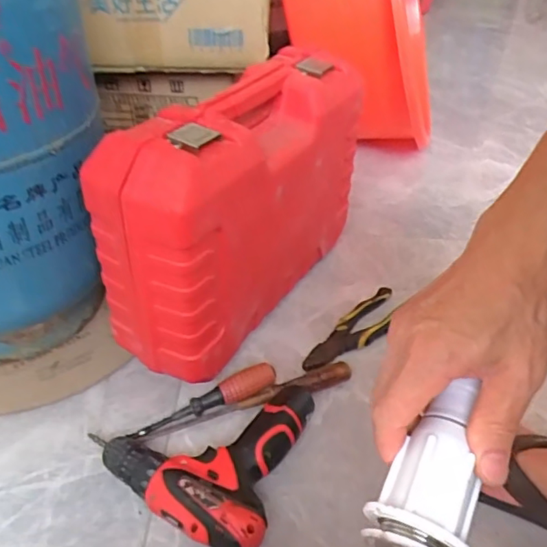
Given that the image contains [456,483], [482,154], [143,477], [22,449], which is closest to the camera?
[456,483]

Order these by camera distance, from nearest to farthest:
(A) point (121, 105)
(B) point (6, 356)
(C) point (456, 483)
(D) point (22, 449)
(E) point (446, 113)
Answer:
(C) point (456, 483) → (D) point (22, 449) → (B) point (6, 356) → (A) point (121, 105) → (E) point (446, 113)

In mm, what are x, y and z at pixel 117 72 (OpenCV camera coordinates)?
(-222, -286, 764)

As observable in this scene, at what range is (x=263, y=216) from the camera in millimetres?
621

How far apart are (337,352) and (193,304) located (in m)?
0.228

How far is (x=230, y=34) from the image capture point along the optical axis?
27.62 inches

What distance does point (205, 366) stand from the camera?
0.613 m

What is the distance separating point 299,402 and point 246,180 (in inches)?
10.02

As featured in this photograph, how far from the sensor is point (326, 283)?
82.4 cm

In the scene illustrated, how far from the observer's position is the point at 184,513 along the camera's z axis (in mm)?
500

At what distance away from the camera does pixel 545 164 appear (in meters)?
0.316

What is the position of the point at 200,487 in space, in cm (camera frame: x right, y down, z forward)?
(-7.0, 20.4, 51.2)

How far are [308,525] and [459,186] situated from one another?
0.760 metres

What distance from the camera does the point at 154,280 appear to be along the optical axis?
0.541 meters

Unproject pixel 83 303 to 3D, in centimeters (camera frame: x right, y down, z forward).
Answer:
(-25.3, 4.0, 71.7)

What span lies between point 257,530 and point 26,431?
11.80 inches

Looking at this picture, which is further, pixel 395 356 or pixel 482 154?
pixel 482 154

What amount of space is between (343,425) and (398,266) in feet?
1.083

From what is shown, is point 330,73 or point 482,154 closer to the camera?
point 330,73

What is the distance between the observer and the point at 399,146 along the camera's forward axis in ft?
3.725

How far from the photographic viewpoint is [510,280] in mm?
285

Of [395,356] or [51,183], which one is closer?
[395,356]

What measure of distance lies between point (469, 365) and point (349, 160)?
1.794ft
